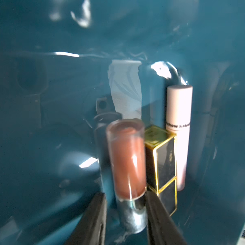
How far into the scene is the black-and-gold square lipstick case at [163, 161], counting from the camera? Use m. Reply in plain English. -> The black-and-gold square lipstick case at [163, 161] has a depth from the camera of 0.096 m.
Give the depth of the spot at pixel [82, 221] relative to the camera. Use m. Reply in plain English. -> Relative to the camera, the spot at pixel [82, 221] sits at a depth of 0.069 m.
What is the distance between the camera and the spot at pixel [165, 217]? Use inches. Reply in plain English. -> The camera is separated from the spot at pixel [165, 217] by 2.7 in.
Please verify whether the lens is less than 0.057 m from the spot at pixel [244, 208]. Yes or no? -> no
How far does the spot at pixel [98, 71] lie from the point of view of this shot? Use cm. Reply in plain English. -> Looking through the camera, the spot at pixel [98, 71] is about 7.5 cm away.
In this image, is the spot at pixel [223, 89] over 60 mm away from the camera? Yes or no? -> yes
